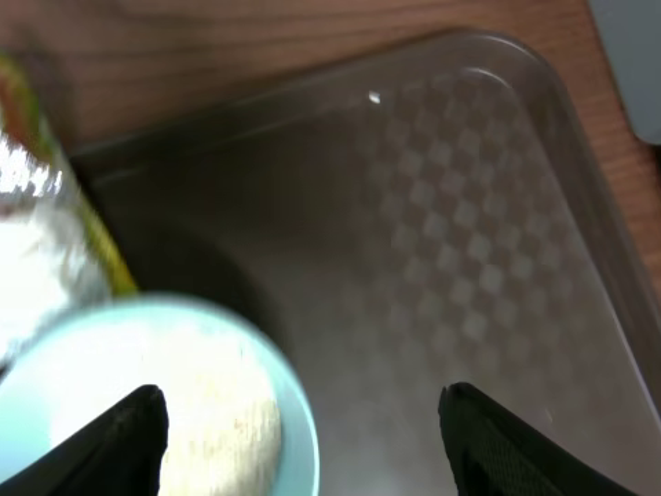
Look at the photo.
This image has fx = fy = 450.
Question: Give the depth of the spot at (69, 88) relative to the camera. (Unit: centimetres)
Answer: 21.1

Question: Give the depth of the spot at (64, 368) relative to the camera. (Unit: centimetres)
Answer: 16.9

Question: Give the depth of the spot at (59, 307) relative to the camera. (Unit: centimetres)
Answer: 16.9

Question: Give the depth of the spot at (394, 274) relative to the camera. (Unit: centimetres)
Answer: 22.5

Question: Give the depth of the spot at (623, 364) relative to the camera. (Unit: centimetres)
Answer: 23.8

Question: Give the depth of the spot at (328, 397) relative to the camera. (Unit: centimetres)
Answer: 21.2

